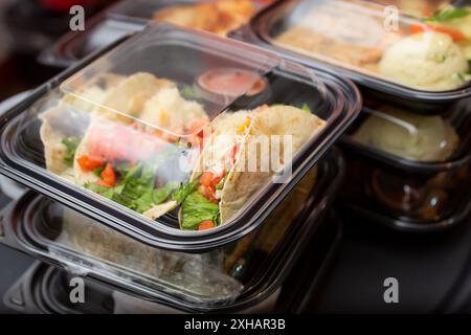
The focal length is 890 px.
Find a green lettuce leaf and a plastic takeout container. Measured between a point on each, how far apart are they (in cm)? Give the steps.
Green lettuce leaf: pixel (198, 211), depth ≈ 57.9 cm
Plastic takeout container: pixel (113, 300), depth ≈ 65.1 cm
Offset in the image plane ≈ 9.5 cm
Depth offset = 65.1 - 57.9 = 7.2 cm
Straight-line distance = sqrt(offset in the image plane^2 + depth offset^2) = sqrt(9.5^2 + 7.2^2) = 11.9 cm
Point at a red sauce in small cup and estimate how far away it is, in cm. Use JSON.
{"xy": [231, 82], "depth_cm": 65.6}
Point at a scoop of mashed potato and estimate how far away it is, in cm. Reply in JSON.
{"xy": [409, 135], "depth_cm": 69.9}
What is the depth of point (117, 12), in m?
0.884
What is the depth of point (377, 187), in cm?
73.2
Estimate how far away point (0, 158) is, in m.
0.604
